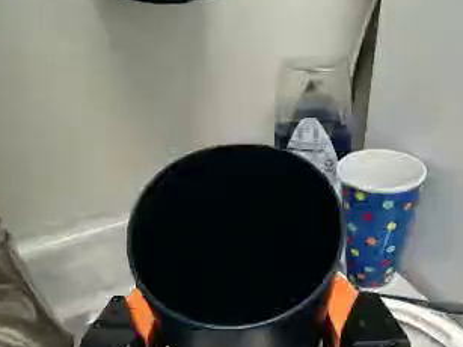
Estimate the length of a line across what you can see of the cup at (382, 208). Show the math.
Actual span ≈ 15.1 cm
Endpoints: (382, 150), (382, 284)
Apparent span = 284 − 150 = 134 px
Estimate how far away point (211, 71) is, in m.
0.39
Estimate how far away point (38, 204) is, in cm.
39.3
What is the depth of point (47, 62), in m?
0.33
